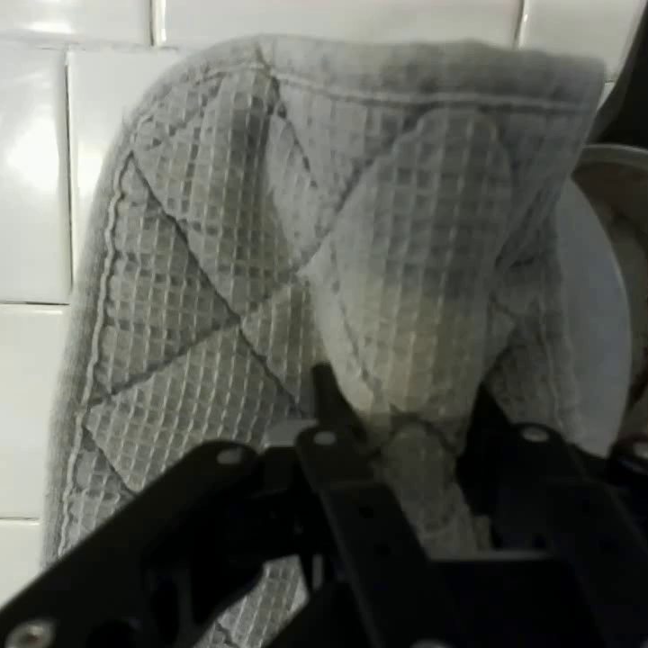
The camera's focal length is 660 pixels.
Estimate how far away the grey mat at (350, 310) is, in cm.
16.1
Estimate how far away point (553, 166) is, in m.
0.127
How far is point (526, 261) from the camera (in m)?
0.146
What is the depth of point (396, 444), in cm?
14.0
